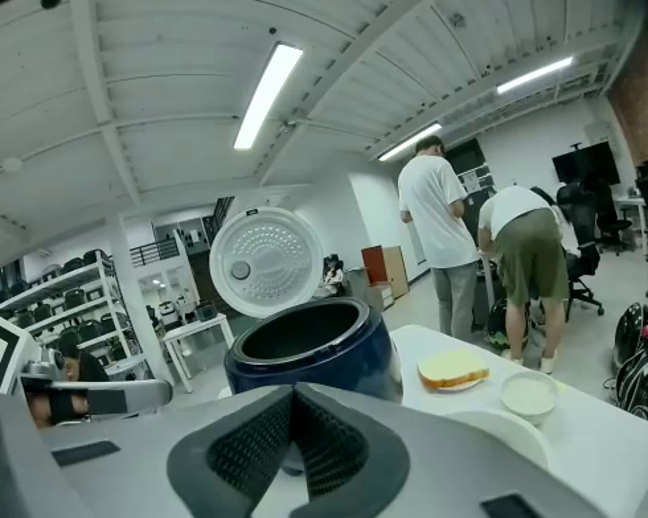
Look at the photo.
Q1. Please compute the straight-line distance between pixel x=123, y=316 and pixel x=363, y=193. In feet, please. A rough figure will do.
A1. 14 feet.

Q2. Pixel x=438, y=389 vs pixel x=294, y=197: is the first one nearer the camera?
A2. Yep.

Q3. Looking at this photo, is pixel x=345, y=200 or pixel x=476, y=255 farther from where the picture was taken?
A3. Pixel x=345, y=200.

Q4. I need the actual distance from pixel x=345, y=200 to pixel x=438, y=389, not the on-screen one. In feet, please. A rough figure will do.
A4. 12 feet.

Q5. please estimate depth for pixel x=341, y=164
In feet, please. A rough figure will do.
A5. 11 feet.

